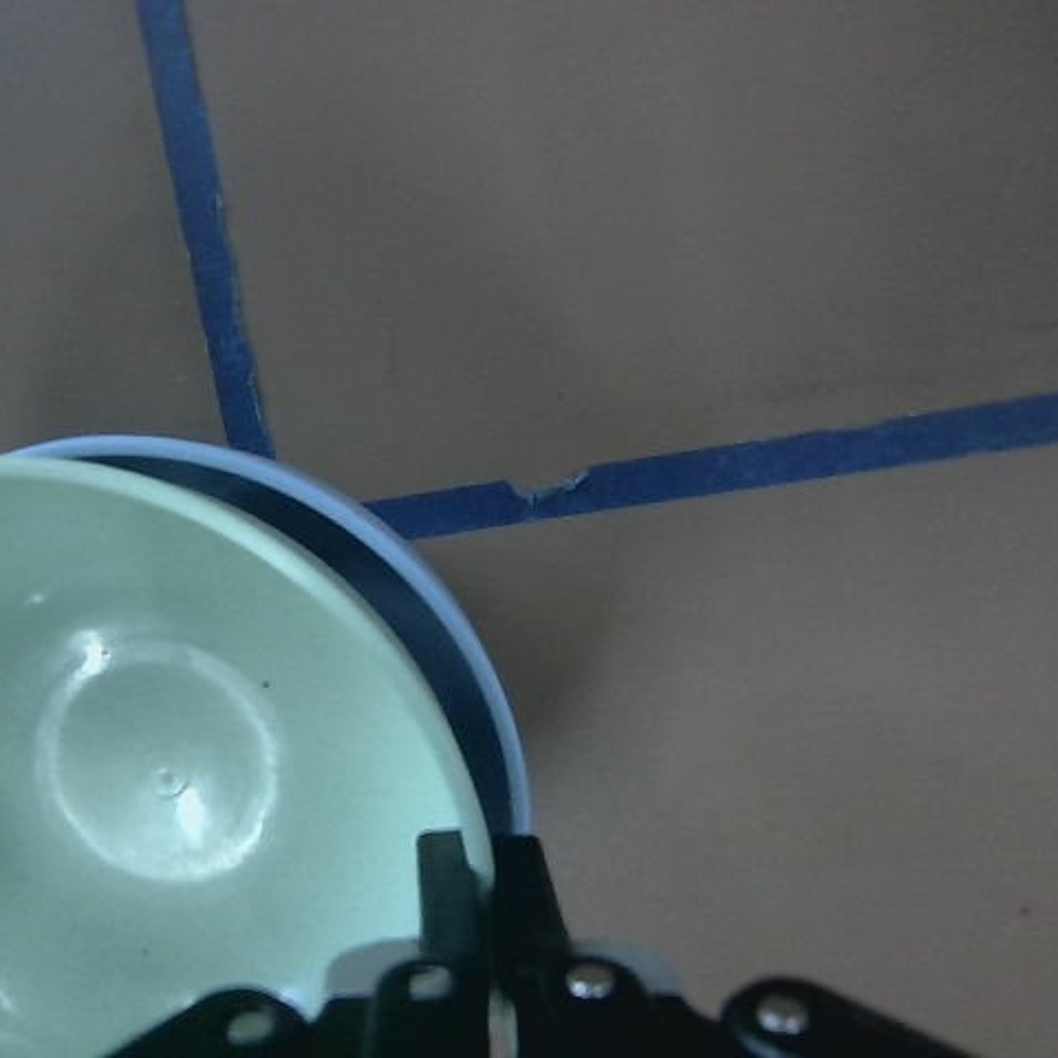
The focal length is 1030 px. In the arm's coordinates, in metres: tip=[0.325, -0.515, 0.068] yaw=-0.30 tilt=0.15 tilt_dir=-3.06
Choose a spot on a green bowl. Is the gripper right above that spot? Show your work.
Green bowl: pixel (62, 759)
Where the gripper would land: (490, 805)
Error right in the picture ≈ -0.084 m
Error up in the picture ≈ 0.005 m
Picture right, in the arm's axes = (cos(yaw), sin(yaw)) = (cos(-0.30), sin(-0.30)) = (0.955, -0.296)
Picture up, in the arm's axes = (-sin(yaw), cos(yaw)) = (0.296, 0.955)
Move = error right × picture right + error up × picture up = -0.084 × (0.955, -0.296) + 0.005 × (0.296, 0.955) = (-0.079, 0.030) m
Goal = tip + move = (0.325, -0.515) + (-0.079, 0.030) = (0.246, -0.485) m
Distance to move = √((-0.079)² + 0.030²) = 0.085 m
Lined up (within 0.02 m)? 0.085 ≥ 0.02, so no
